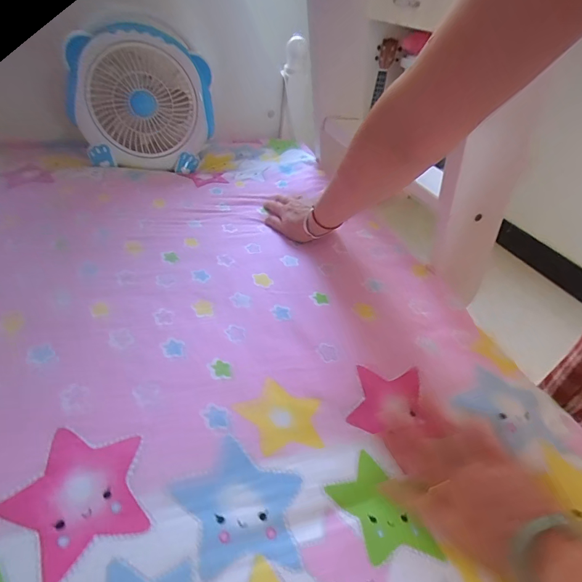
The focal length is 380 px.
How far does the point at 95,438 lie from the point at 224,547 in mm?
141

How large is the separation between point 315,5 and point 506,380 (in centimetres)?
69.9

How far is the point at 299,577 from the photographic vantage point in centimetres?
27.9

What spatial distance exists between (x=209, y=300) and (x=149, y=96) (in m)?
0.42

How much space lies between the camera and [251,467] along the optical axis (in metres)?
0.33

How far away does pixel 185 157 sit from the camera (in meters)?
0.73

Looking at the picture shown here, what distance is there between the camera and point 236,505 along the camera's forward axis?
308mm

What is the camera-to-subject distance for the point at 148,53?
2.079 ft

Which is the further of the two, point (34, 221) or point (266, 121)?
point (266, 121)

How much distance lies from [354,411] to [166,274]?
29.2 cm

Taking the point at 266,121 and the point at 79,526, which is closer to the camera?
the point at 79,526

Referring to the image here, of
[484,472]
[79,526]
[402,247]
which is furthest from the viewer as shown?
[402,247]

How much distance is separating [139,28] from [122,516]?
698mm

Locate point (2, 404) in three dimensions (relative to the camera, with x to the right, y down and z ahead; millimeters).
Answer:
(-255, 100, 333)

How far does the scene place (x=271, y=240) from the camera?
0.59 metres

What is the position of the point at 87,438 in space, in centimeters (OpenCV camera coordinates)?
(-17.4, 12.6, 32.2)

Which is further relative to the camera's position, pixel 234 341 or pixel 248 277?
pixel 248 277

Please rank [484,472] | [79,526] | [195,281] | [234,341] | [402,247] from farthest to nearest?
[402,247] → [195,281] → [234,341] → [484,472] → [79,526]

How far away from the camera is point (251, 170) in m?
0.76

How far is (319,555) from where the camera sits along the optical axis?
0.961 ft

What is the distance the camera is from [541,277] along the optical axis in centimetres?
113.6

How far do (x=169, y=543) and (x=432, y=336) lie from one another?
0.35 m

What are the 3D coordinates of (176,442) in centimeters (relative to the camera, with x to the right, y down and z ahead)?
(-10.2, 13.4, 33.2)
